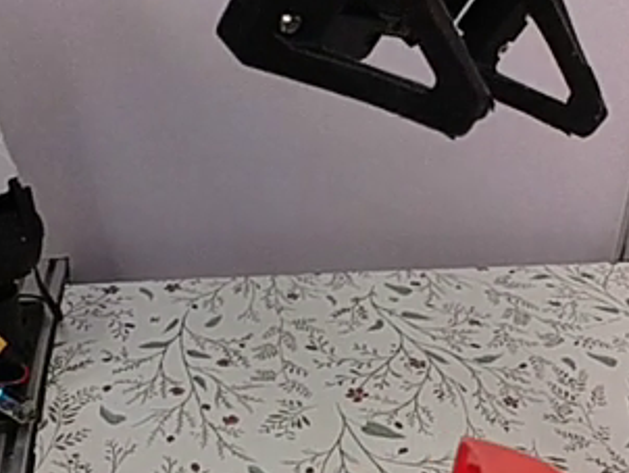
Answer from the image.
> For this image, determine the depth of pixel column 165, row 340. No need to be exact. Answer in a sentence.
Pixel column 165, row 340 sits about 616 mm away.
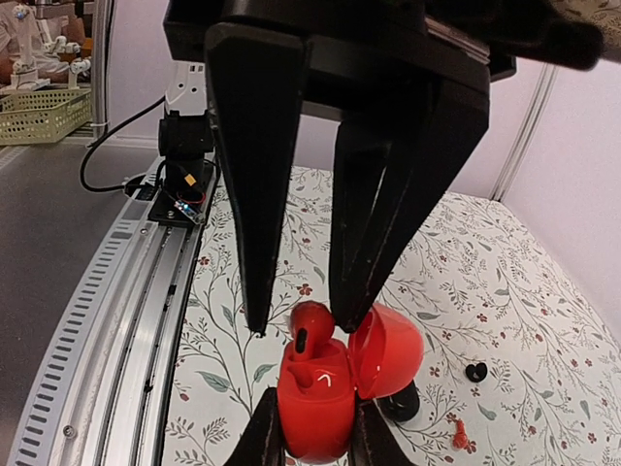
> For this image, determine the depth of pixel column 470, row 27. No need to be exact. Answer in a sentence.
Pixel column 470, row 27 sits about 67 mm away.
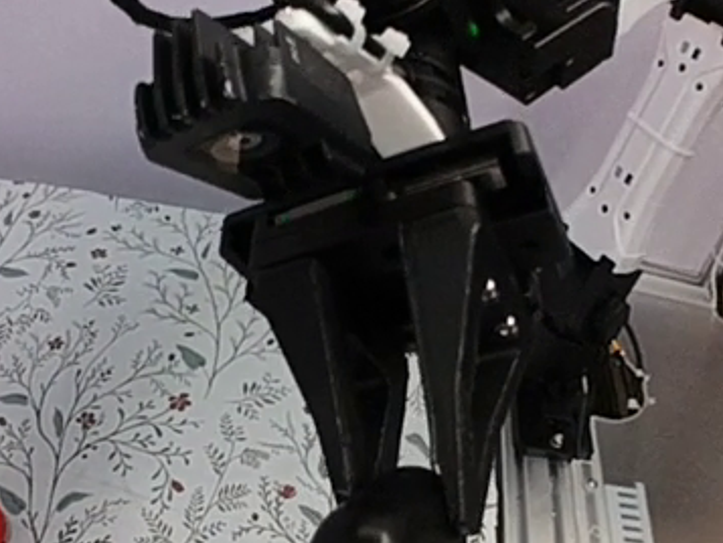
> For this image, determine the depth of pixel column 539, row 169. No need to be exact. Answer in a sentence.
Pixel column 539, row 169 sits about 186 mm away.
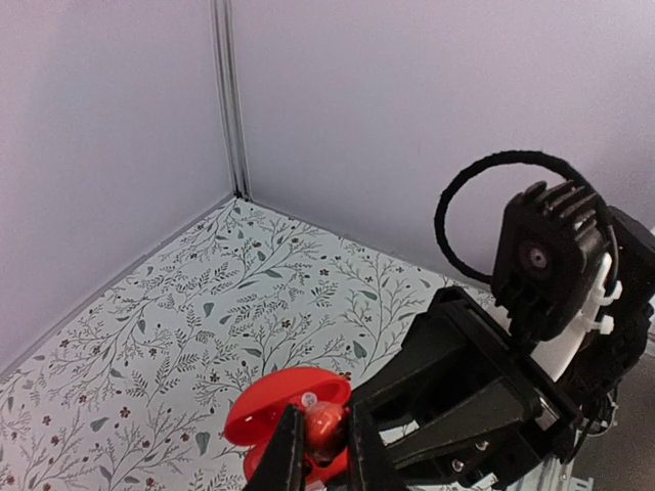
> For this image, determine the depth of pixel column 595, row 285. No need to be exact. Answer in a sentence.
Pixel column 595, row 285 sits about 100 mm away.
